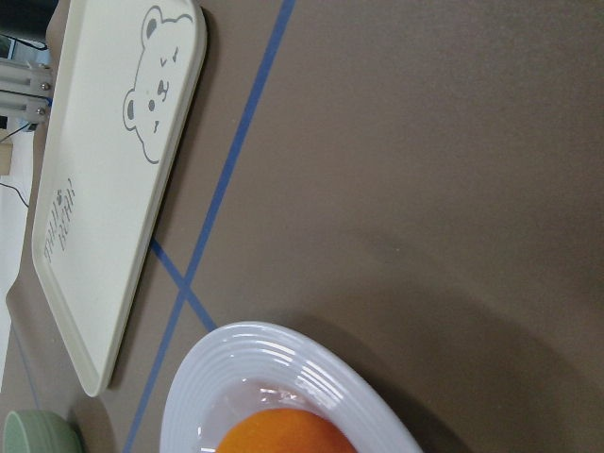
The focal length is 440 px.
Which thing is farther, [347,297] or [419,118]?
[347,297]

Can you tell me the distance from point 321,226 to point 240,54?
12.8 cm

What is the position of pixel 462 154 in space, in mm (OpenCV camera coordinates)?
(64, -28, 174)

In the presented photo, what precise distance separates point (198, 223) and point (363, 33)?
171mm

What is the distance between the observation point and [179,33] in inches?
12.64

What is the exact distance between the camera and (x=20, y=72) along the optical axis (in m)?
0.508

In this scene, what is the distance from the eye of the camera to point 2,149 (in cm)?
113.6

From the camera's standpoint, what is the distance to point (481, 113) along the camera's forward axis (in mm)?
169

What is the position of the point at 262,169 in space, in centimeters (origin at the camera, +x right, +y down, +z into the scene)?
(-2.4, -3.3, 26.1)

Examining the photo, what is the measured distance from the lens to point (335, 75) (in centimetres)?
22.0

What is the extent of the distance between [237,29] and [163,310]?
0.217 m

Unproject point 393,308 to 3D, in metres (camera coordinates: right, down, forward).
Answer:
(0.041, 0.038, 0.198)

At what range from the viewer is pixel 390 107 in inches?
7.79

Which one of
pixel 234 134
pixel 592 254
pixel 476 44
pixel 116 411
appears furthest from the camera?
pixel 116 411

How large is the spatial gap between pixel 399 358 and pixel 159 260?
22.6 cm

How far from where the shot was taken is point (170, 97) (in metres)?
0.331

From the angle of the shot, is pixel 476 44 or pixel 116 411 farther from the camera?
pixel 116 411

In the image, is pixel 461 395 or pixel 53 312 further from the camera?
pixel 53 312

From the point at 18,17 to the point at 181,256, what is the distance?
54.4cm

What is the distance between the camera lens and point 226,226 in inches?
11.34

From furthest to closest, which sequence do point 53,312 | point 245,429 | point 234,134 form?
point 53,312 → point 234,134 → point 245,429

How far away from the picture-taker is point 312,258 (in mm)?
233

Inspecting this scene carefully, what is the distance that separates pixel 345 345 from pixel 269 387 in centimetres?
4.4
